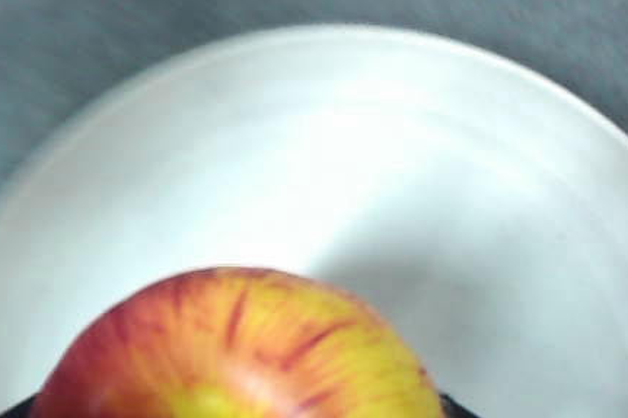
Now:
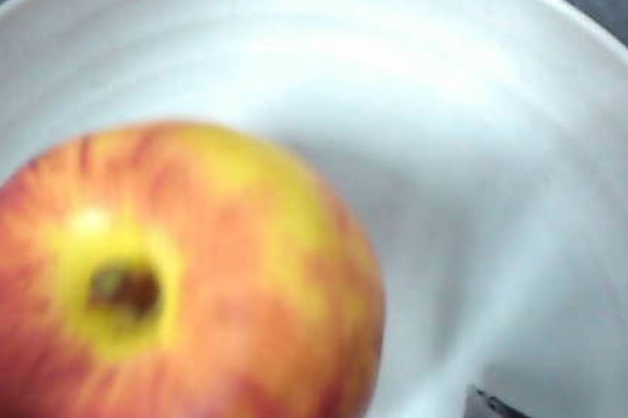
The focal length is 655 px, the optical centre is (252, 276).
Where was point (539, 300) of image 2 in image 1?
[555, 333]
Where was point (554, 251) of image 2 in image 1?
[567, 292]
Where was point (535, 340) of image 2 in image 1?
[552, 365]
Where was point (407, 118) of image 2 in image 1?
[445, 182]
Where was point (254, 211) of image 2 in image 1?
moved
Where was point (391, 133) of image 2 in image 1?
[431, 193]
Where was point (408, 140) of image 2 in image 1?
[446, 199]
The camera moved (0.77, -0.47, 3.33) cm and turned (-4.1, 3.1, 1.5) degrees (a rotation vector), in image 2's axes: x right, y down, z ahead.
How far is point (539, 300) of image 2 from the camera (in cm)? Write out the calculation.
Match in image 1: (555, 333)
Lens distortion: small
With the camera's turn undone = (555, 333) rotated by (4.1, -3.1, -1.5) degrees = (513, 278)
Parallax in x = 513 - 539 = -26 px
Pixels from centre = 513 - 252 = 261 px
Depth = (focal length · move right - pixels from centre · move ahead) / parallax = (655 · 0.77 - 261 · 3.33) / (-26) = (504.35 - 869.13) / (-26) = -364.78 / (-26) = 14.0 cm
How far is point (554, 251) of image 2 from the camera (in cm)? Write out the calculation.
Match in image 1: (567, 292)
Lens distortion: small
With the camera's turn undone = (567, 292) rotated by (4.1, -3.1, -1.5) degrees = (524, 238)
Parallax in x = 524 - 554 = -30 px
Pixels from centre = 524 - 252 = 272 px
Depth = (focal length · move right - pixels from centre · move ahead) / parallax = (655 · 0.77 - 272 · 3.33) / (-30) = (504.35 - 905.76) / (-30) = -401.41 / (-30) = 13.4 cm
